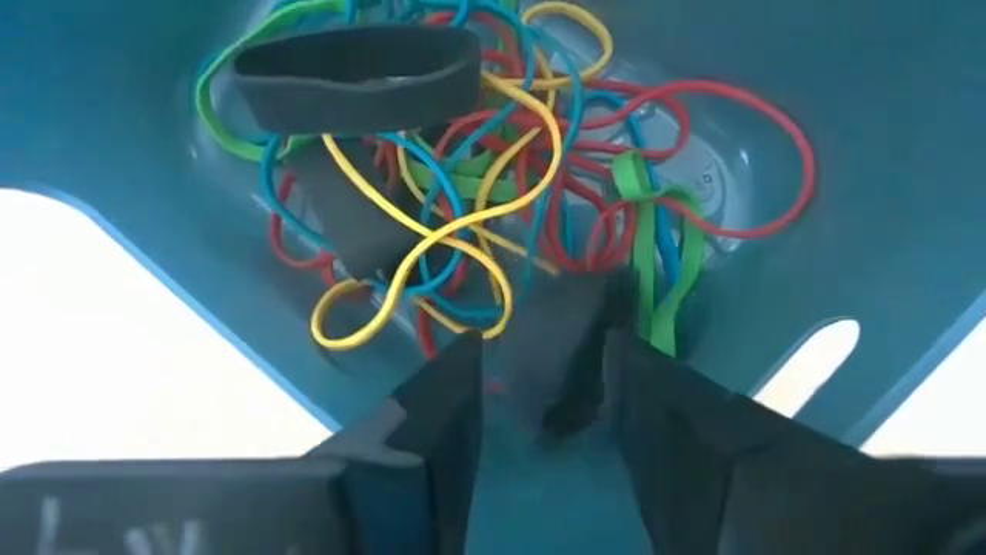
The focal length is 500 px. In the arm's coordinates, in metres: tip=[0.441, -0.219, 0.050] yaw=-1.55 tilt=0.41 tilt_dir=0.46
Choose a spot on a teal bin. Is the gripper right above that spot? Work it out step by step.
Teal bin: at (871, 70)
Spot straight below the gripper: (548, 347)
Gap right in the image: about 0.065 m
Gap up in the image: about 0.059 m
Image right, in the arm's axes = (cos(yaw), sin(yaw)) = (cos(-1.55), sin(-1.55)) = (0.021, -1.000)
Image up, in the arm's axes = (-sin(yaw), cos(yaw)) = (1.000, 0.021)
Move = gap right * image right + gap up * image up = 0.065 * (0.021, -1.000) + 0.059 * (1.000, 0.021) = (0.060, -0.064) m
Goal = tip + move = (0.441, -0.219) + (0.060, -0.064) = (0.501, -0.283) m
Distance to move = sqrt(0.060^2 + (-0.064)^2) = 0.088 m
Lined up (within 0.02 m)? 0.088 >= 0.02, so no
